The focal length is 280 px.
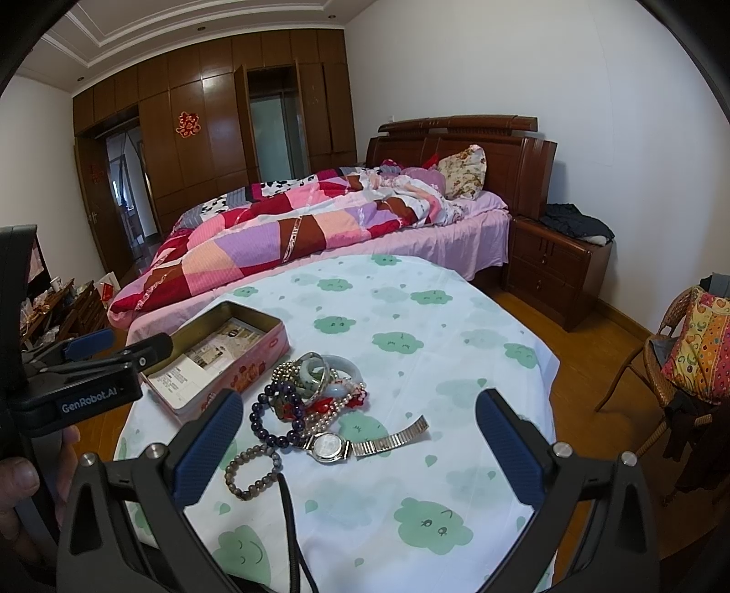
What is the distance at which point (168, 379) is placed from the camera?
343 mm

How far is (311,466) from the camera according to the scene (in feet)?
0.799

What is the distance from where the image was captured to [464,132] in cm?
161.6

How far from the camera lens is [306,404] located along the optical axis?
0.948 ft

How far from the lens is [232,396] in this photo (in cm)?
10.0

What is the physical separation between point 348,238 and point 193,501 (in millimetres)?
1118

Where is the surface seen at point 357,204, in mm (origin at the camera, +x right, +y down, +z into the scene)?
(7, -516, 1282)

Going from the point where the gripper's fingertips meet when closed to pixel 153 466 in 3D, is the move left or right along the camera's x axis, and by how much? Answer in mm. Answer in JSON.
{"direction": "left", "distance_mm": 60}

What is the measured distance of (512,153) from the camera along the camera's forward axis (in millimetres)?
1272

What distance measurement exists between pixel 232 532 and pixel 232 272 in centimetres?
90.9

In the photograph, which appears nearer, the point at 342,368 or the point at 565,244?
the point at 342,368

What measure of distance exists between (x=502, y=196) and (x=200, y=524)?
185.3 cm

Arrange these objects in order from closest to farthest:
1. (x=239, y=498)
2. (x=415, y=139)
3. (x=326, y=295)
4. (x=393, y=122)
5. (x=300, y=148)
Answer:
(x=239, y=498) → (x=326, y=295) → (x=415, y=139) → (x=393, y=122) → (x=300, y=148)

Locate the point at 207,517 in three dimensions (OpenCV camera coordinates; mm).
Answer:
(-142, 196, 184)

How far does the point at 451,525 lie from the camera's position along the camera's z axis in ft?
0.537

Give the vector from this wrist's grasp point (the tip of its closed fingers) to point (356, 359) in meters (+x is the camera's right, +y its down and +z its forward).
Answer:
(-0.002, 0.028, 0.242)

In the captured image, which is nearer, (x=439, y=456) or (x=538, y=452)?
(x=538, y=452)

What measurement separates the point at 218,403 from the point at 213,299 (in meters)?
0.927

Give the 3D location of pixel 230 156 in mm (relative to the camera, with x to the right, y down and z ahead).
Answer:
(-1494, -1832, 2697)

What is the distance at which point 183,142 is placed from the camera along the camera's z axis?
2319mm

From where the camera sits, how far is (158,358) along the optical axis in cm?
15.1

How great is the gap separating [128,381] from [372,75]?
359.0 cm

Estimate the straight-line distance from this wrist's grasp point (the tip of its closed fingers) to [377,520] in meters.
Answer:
0.147

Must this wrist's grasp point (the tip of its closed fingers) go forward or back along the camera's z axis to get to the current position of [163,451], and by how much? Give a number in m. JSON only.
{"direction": "back", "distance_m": 0.067}

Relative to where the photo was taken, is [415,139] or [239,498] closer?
[239,498]

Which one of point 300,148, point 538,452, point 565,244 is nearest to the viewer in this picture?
point 538,452

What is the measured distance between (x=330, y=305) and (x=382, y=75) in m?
3.108
